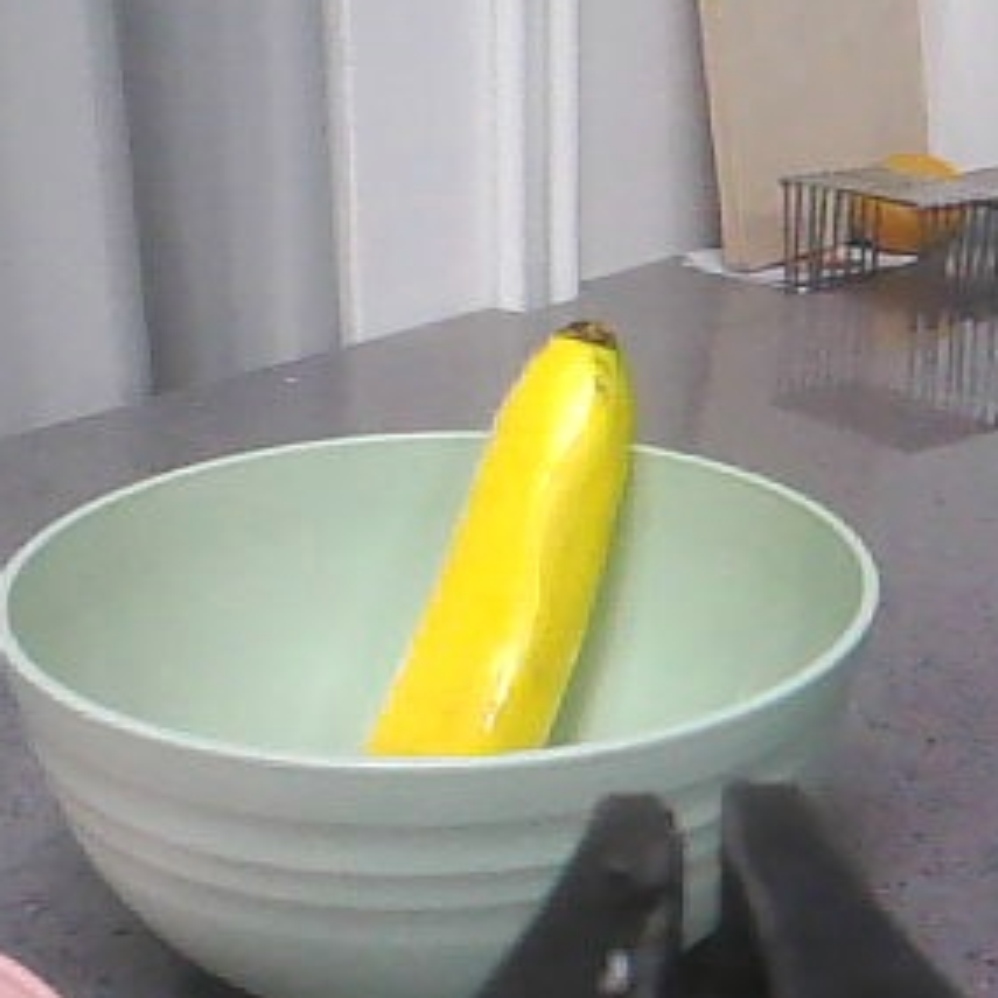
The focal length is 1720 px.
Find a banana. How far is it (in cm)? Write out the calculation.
Position in the image: (495, 646)
Endpoints: (456, 527), (596, 582)
Span in the image = sqrt((596 - 456)^2 + (582 - 527)^2) = 150 px
Physical span: about 4.0 cm
Distance from the camera = focal length * physical span / span in the image = 1720 * 4.0 / 150 = 45.9 cm
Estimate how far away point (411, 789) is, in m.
0.307
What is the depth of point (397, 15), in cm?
90.7
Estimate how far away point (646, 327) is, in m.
1.006
